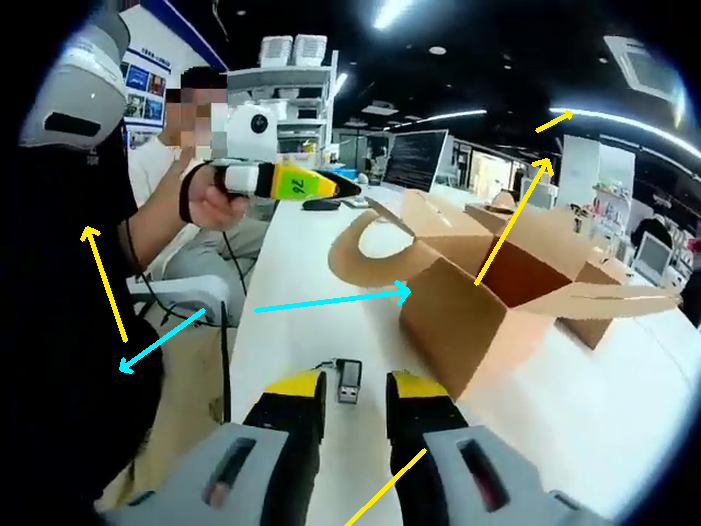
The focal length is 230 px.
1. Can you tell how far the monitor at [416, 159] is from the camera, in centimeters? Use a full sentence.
The monitor at [416, 159] sits 72.3 centimetres from the camera.
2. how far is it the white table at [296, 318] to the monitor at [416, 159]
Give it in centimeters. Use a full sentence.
The real-world distance between the white table at [296, 318] and the monitor at [416, 159] is approximately 71.6 centimetres.
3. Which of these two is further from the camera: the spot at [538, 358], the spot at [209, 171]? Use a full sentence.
Out of the spot at [538, 358] and the spot at [209, 171], the one further from the camera is the spot at [209, 171].
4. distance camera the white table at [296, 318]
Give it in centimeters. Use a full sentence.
The distance between the lens and the white table at [296, 318] is 20.2 centimetres.
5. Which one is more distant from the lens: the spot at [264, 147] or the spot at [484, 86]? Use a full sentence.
As for the spot at [264, 147] and the spot at [484, 86], the farther away is the spot at [484, 86].
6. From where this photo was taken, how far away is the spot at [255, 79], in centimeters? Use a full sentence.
Seen from the camera, the spot at [255, 79] lies at a depth of 162.3 centimetres.
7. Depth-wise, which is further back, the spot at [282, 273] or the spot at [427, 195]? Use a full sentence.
Of the spot at [282, 273] and the spot at [427, 195], the one farther from the camera is the spot at [282, 273].
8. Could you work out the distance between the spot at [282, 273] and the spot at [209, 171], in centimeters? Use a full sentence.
In the real scene, the spot at [282, 273] and the spot at [209, 171] are separated by 14.9 centimetres, point to point.
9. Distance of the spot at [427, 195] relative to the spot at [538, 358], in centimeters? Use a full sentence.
The spot at [538, 358] and the spot at [427, 195] sit about 20.3 centimetres from each other.
